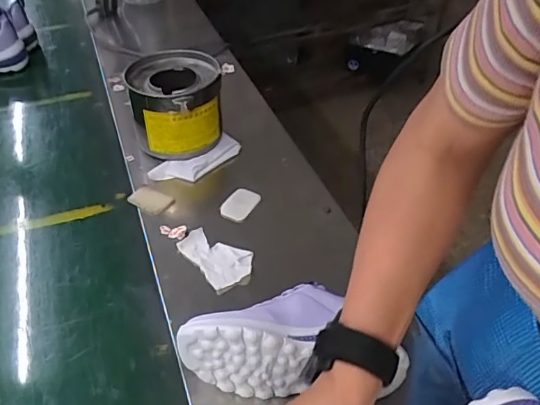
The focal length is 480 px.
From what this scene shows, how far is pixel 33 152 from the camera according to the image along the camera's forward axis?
0.792m

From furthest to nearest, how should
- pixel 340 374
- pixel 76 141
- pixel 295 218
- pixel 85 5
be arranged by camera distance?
pixel 85 5
pixel 76 141
pixel 295 218
pixel 340 374

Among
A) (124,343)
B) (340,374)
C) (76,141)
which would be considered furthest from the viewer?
(76,141)

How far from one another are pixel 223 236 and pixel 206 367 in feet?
0.715

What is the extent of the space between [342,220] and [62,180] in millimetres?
434

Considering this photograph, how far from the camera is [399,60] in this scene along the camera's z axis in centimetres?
211.6

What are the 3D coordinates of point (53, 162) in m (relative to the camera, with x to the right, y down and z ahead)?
(-0.357, -0.066, 0.772)

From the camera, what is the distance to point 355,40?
2.109 meters

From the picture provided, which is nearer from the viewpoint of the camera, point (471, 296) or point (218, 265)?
point (471, 296)

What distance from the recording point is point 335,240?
2.136 feet

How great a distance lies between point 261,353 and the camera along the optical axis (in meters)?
0.427

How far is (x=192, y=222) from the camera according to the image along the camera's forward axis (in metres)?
0.636

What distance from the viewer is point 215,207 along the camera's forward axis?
0.668 meters

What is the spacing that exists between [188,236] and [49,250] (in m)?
0.196

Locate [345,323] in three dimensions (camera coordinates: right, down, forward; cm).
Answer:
(5.2, 8.5, 34.2)

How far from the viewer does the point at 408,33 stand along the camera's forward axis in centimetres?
208.9

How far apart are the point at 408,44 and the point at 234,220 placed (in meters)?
1.717

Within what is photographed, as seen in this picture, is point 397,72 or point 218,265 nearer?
point 218,265

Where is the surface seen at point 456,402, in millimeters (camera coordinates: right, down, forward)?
(187, 203, 496)

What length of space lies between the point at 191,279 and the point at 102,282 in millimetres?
117

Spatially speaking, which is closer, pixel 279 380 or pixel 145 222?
pixel 279 380

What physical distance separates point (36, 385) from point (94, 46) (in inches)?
30.48

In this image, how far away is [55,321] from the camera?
21.68 inches
